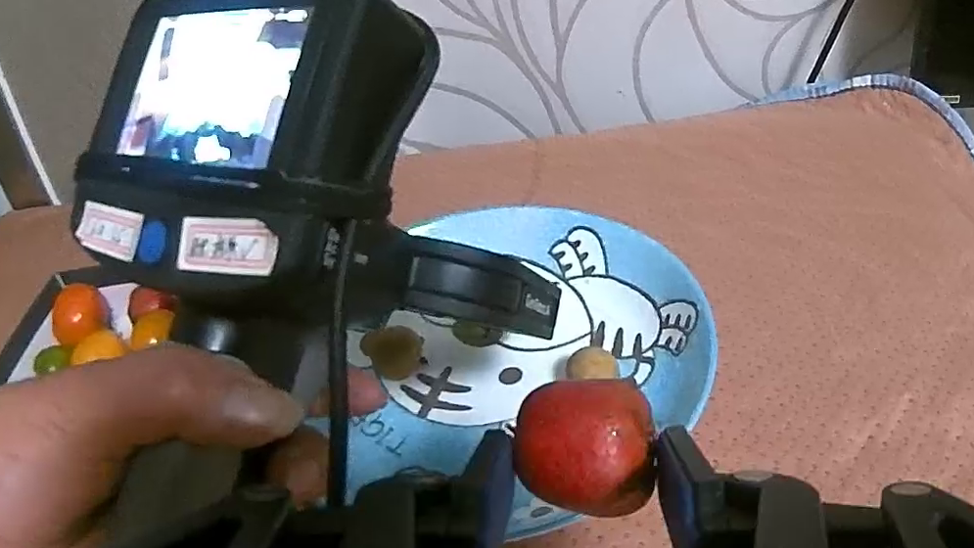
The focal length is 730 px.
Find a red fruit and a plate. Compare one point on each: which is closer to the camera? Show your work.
Red fruit: pixel (581, 433), depth ~ 13.6 cm
Plate: pixel (630, 296), depth ~ 36.0 cm
Compare the depths: 13.6 < 36.0
Closer: red fruit
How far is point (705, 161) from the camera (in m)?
0.482
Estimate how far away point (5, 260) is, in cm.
48.4
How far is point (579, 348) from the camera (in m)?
0.347
